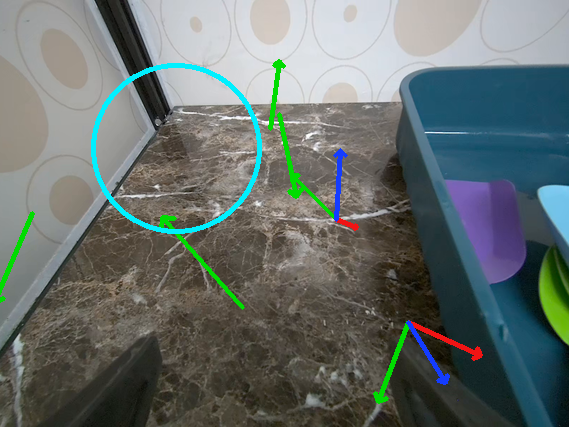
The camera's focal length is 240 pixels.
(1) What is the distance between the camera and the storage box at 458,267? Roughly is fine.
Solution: 0.13 m
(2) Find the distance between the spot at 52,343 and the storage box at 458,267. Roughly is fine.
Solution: 0.28 m
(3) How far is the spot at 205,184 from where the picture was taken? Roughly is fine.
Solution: 0.27 m
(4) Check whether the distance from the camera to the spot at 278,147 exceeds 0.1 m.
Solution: yes
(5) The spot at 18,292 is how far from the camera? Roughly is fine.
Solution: 0.23 m
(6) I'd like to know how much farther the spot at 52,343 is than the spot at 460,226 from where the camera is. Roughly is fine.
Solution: 0.04 m
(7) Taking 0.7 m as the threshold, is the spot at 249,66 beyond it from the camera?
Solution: no
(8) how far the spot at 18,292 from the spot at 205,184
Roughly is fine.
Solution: 0.22 m
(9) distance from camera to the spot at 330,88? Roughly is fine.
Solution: 0.40 m
